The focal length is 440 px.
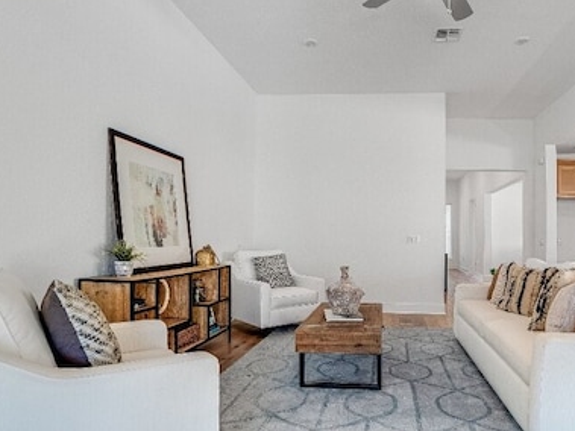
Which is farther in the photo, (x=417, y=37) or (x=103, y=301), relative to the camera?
(x=417, y=37)

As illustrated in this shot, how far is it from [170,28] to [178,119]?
77 cm

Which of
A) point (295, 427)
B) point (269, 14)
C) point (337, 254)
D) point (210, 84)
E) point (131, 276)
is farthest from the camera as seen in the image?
point (337, 254)

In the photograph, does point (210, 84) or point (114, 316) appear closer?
point (114, 316)

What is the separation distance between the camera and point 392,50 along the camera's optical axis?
4.61 m

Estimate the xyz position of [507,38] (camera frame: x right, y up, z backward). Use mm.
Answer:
(2161, 1737, -4076)

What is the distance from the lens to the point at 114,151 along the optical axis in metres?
3.31

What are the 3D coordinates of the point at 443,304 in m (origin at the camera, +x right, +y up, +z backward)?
(2.16, -1.22, -5.80)

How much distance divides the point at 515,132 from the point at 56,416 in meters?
7.09

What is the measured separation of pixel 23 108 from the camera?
259 cm

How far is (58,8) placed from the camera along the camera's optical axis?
2824 mm

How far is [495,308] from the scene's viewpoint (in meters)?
3.55

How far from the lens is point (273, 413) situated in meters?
2.76

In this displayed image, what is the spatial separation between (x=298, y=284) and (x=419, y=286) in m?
1.75

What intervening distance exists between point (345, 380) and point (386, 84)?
3875mm

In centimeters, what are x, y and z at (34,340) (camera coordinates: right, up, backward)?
(-91, -46, -177)

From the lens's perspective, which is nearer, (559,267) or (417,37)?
(559,267)

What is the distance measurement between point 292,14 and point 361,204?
2.84 metres

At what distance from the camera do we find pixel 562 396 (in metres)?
1.97

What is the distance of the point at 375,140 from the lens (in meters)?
6.06

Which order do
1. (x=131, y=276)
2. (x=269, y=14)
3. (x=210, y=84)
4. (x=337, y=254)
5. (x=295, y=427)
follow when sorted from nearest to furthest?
(x=295, y=427), (x=131, y=276), (x=269, y=14), (x=210, y=84), (x=337, y=254)

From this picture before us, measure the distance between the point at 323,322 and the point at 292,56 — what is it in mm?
3046

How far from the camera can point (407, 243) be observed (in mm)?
5927
